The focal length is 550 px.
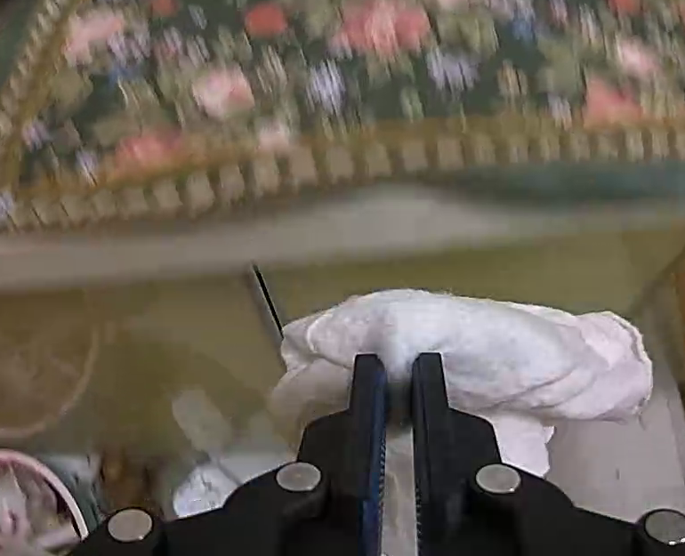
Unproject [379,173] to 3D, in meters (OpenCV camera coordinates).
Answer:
(0.017, -0.048, 0.248)

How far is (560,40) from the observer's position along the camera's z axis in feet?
0.99

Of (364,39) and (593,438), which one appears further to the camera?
(593,438)

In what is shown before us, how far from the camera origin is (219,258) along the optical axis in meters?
0.28

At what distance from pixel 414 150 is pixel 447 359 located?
15.1cm

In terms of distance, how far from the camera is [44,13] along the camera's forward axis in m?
0.35

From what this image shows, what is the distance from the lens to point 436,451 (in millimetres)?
87

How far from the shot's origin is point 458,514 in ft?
0.24

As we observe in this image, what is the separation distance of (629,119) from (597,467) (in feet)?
2.69

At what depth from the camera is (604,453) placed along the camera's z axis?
89.8cm

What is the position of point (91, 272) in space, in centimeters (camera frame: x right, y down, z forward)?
(-13.6, -0.1, 27.3)

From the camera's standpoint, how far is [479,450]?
88 millimetres

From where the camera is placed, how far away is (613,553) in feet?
0.20

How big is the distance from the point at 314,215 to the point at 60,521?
0.84 m

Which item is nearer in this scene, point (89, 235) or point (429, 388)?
point (429, 388)

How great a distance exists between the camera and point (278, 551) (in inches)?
2.60

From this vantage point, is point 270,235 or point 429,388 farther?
point 270,235

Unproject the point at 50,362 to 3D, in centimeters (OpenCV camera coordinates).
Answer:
(-51.5, 15.4, 85.7)

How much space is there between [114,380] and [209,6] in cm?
66.9

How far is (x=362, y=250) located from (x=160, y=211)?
0.349 ft

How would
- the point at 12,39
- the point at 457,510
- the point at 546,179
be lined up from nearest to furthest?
the point at 457,510 → the point at 546,179 → the point at 12,39

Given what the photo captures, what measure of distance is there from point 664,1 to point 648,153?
18.6 centimetres

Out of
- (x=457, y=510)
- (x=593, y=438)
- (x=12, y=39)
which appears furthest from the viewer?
(x=593, y=438)
